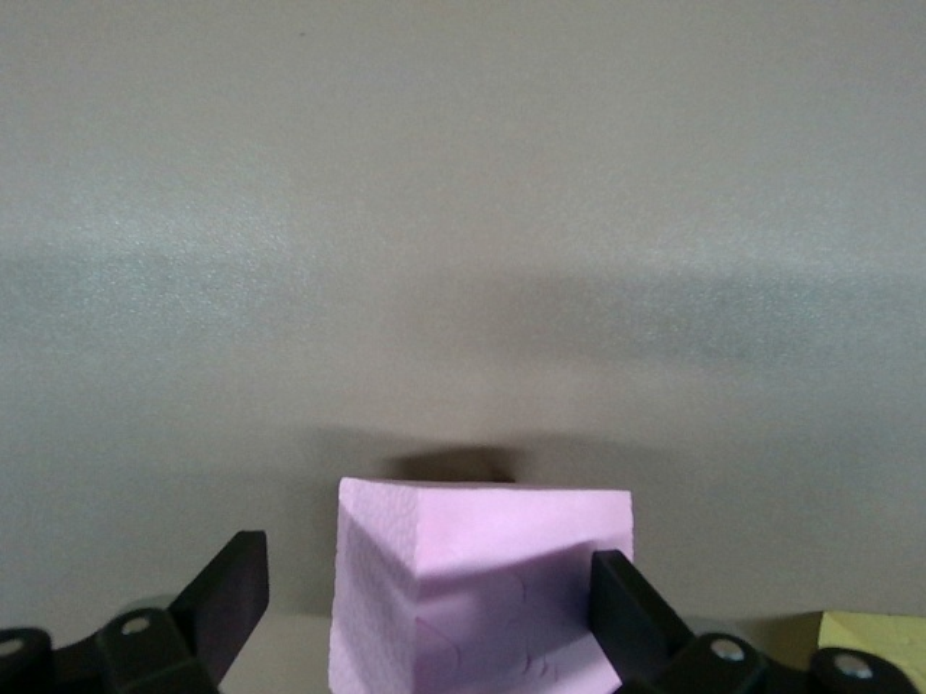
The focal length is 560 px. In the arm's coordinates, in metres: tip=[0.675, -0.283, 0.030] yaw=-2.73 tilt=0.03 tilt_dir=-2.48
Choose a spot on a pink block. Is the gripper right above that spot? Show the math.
Pink block: pixel (460, 584)
Spot straight below the gripper: (432, 565)
Offset right in the picture ≈ 0.008 m
Offset up in the picture ≈ 0.011 m, ignoring height (the point only appears below the landing spot because of the viewpoint)
Picture right, in the arm's axes = (cos(yaw), sin(yaw)) = (cos(-2.73), sin(-2.73)) = (-0.916, -0.400)
Picture up, in the arm's axes = (-sin(yaw), cos(yaw)) = (0.400, -0.916)
Move = offset right × picture right + offset up × picture up = 0.008 × (-0.916, -0.400) + 0.011 × (0.400, -0.916) = (-0.003, -0.013) m
Goal = tip + move = (0.675, -0.283) + (-0.003, -0.013) = (0.672, -0.296) m
Length of the move = √((-0.003)² + (-0.013)²) = 0.013 m
Lined up (within 0.02 m)? 0.013 < 0.02, so yes
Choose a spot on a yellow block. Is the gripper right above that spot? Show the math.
Yellow block: pixel (894, 639)
Spot straight below the gripper: (432, 565)
Offset right in the picture ≈ 0.163 m
Offset up in the picture ≈ -0.047 m
Picture right, in the arm's axes = (cos(yaw), sin(yaw)) = (cos(-2.73), sin(-2.73)) = (-0.916, -0.400)
Picture up, in the arm's axes = (-sin(yaw), cos(yaw)) = (0.400, -0.916)
Move = offset right × picture right + offset up × picture up = 0.163 × (-0.916, -0.400) + (-0.047) × (0.400, -0.916) = (-0.168, -0.022) m
Goal = tip + move = (0.675, -0.283) + (-0.168, -0.022) = (0.507, -0.305) m
Length of the move = √((-0.168)² + (-0.022)²) = 0.169 m
Lined up (within 0.02 m)? 0.169 ≥ 0.02, so no
